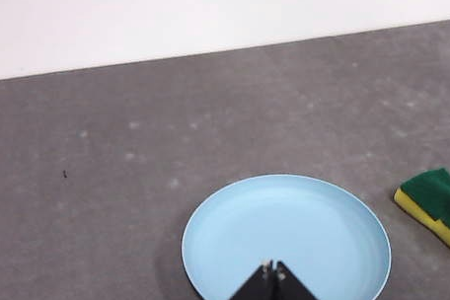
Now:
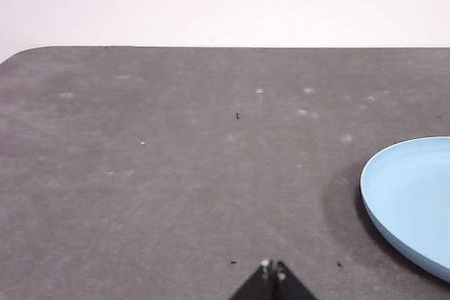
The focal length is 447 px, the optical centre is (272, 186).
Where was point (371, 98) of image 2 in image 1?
[193, 125]
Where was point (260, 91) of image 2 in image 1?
[84, 134]
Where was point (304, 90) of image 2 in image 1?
[130, 125]
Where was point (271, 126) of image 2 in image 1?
[101, 182]
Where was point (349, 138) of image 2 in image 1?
[176, 182]
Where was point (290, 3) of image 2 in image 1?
[100, 23]
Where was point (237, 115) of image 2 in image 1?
[64, 174]
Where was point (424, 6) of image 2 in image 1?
[232, 11]
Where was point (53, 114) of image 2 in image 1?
out of view
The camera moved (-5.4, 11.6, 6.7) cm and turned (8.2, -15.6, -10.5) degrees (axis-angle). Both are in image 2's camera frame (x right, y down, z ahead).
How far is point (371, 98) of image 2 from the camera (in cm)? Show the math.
Match in image 1: (193, 125)
Lens distortion: small
Corrected for the turn = (193, 125) rotated by (-8.2, 15.6, 10.5) degrees = (322, 188)
Parallax in y = 188 - 98 = 90 px
Pixels from centre = 188 - 186 = 2 px
Depth = (focal length * move down - pixels from centre * move ahead) / parallax = (447 * 11.6 - 2 * 6.7) / 90 = (5185.2 - 13.4) / 90 = 5171.8 / 90 = 57.5 cm
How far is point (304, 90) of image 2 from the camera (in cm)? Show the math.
Match in image 1: (130, 125)
Lens distortion: small
Corrected for the turn = (130, 125) rotated by (-8.2, 15.6, 10.5) degrees = (263, 178)
Parallax in y = 178 - 90 = 88 px
Pixels from centre = 178 - 186 = -8 px
Depth = (focal length * move down - pixels from centre * move ahead) / parallax = (447 * 11.6 - (-8) * 6.7) / 88 = (5185.2 - (-53.6)) / 88 = 5238.8 / 88 = 59.5 cm
